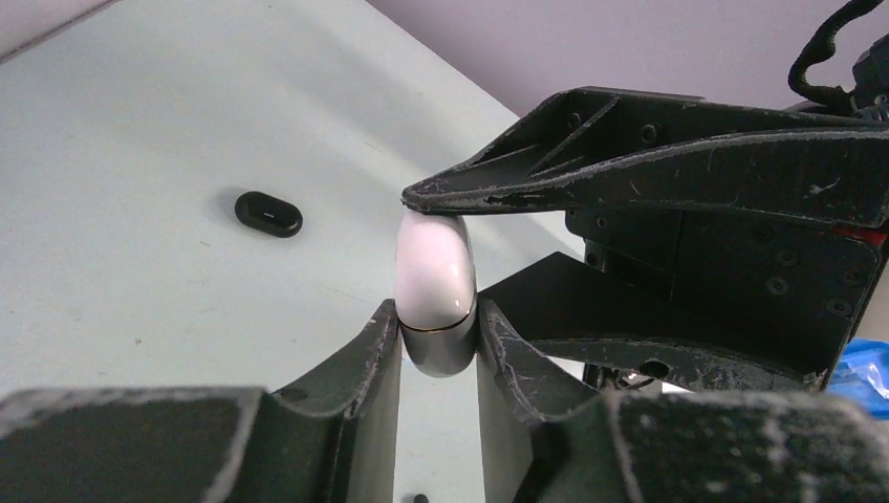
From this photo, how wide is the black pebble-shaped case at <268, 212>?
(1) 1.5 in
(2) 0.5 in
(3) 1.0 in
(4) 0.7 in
(1) 1.5 in
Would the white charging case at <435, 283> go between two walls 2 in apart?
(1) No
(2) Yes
(2) Yes
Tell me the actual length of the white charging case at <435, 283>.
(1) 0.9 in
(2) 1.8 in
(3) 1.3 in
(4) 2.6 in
(2) 1.8 in
